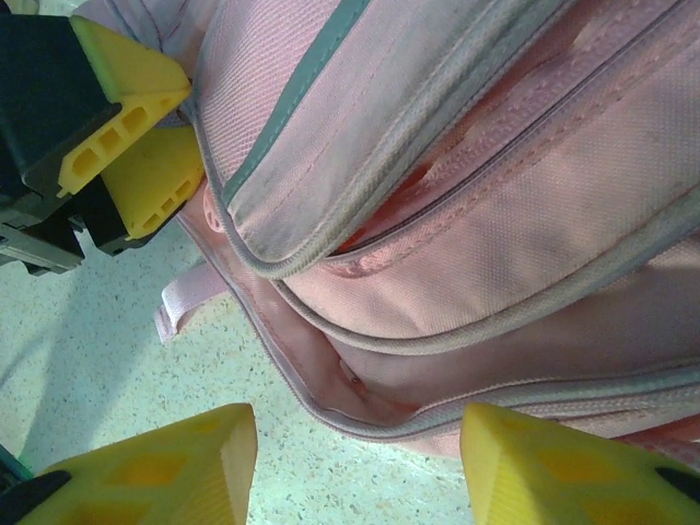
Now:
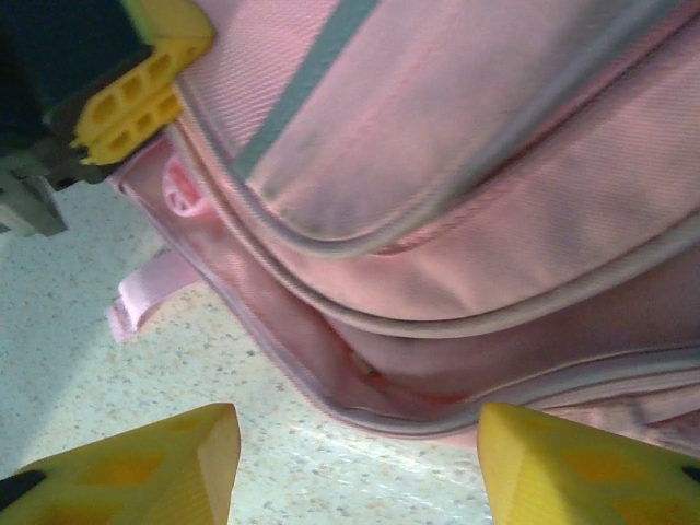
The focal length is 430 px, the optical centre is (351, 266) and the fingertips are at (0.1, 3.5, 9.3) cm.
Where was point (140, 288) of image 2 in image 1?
[178, 295]
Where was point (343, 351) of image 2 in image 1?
[334, 359]
